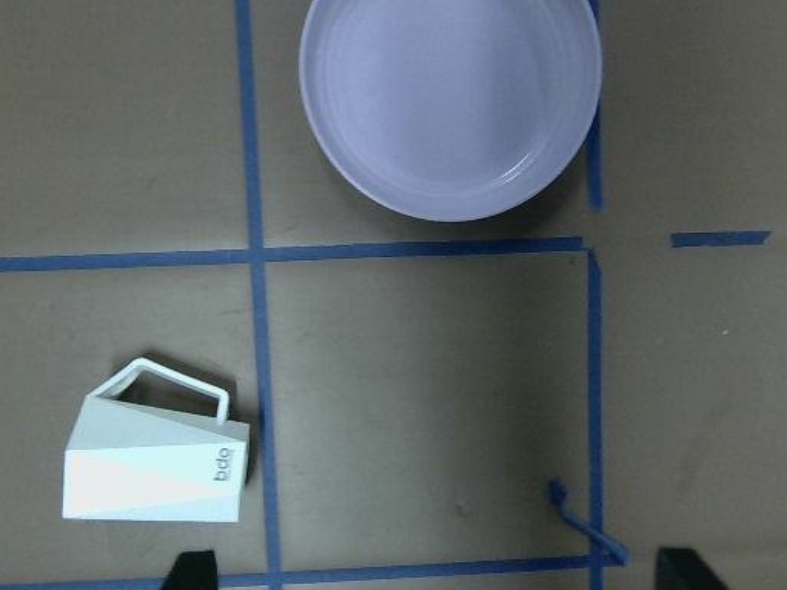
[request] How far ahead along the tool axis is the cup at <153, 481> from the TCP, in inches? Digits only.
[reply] 10.9
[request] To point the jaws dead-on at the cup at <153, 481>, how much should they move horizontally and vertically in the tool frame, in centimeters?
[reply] left 15.7; down 8.5
